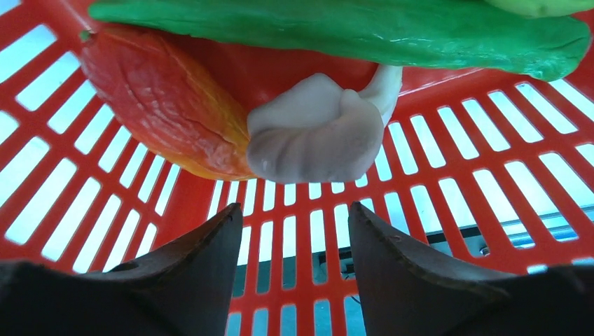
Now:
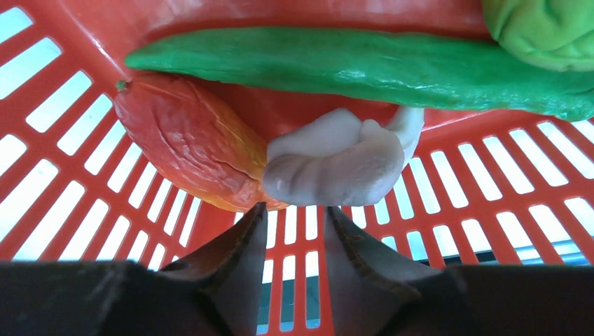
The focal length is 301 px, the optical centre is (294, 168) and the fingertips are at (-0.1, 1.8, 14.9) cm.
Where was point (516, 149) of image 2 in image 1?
[497, 113]
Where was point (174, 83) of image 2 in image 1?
[142, 36]
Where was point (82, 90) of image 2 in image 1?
[44, 46]
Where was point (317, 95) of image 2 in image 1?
[291, 51]
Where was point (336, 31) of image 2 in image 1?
out of view
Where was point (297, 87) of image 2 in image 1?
[270, 41]
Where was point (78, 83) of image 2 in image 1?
[39, 38]
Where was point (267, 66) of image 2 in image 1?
[237, 16]
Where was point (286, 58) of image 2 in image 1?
[257, 8]
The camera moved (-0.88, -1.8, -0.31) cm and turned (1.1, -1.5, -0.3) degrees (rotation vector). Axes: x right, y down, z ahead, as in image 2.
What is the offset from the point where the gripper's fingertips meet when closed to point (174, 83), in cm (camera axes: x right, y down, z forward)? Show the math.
In image 1: (142, 36)
Lens distortion: small
With the camera's turn undone = (142, 36) rotated by (-1.1, 1.5, 0.3) degrees = (154, 44)
Shift in y = 44 − 83 = -39 px
Pixels from centre = 44 − 168 = -124 px
Depth = (focal length × move down − pixels from centre × move ahead) ÷ shift = (301 × (-1.8) − (-124) × (-0.31)) ÷ (-39) = (-541.8 − 38.44) ÷ (-39) = -580.24 ÷ (-39) = 14.9 cm
Right of the camera = (x − centre x) × depth ÷ focal length = (174 − 294) × 14.9 ÷ 301 = -5.9 cm
Down from the camera = (y − centre y) × depth ÷ focal length = (83 − 168) × 14.9 ÷ 301 = -4.2 cm
From the fingertips = (right, down, depth) − fingertips = (-5.9, -4.2, 14.9) − (-0.1, 1.8, 14.9) = (-5.8, -6.0, 0.0) cm
If I closed now, would that point be between the fingertips? no
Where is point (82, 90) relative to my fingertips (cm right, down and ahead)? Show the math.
In image 1: (44, 46)
Lens distortion: small
With the camera's turn undone = (44, 46) rotated by (-1.1, 1.5, 0.3) degrees = (59, 54)
Shift in y = 54 − 90 = -36 px
Pixels from centre = 54 − 168 = -114 px
Depth = (focal length × move down − pixels from centre × move ahead) ÷ shift = (301 × (-1.8) − (-114) × (-0.31)) ÷ (-36) = (-541.8 − 35.34) ÷ (-36) = -577.14 ÷ (-36) = 16.0 cm
Right of the camera = (x − centre x) × depth ÷ focal length = (82 − 294) × 16.0 ÷ 301 = -11.3 cm
Down from the camera = (y − centre y) × depth ÷ focal length = (90 − 168) × 16.0 ÷ 301 = -4.1 cm
From the fingertips = (right, down, depth) − fingertips = (-11.3, -4.1, 16.0) − (-0.1, 1.8, 14.9) = (-11.2, -5.9, 1.1) cm
If I closed now, would that point be between the fingertips? no
